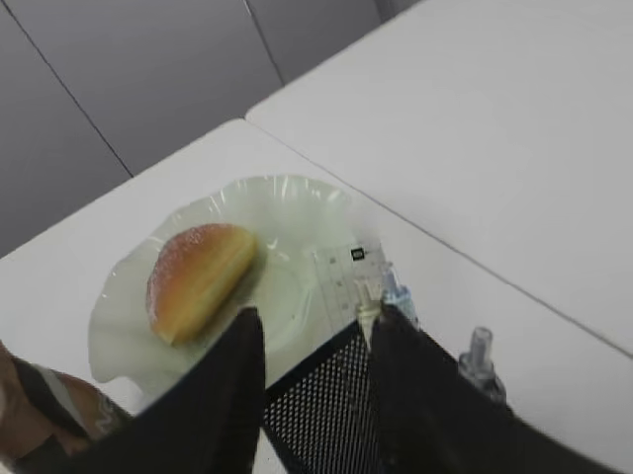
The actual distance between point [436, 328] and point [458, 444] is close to 263 millimetres.
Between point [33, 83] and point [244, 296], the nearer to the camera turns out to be point [244, 296].
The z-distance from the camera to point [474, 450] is 63 millimetres.
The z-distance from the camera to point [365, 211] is 440 millimetres.
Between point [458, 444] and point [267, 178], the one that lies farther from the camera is point [267, 178].
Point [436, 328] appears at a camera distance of 318 millimetres.
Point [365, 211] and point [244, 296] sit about 131 millimetres from each other.
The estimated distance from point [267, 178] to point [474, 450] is 390 millimetres.
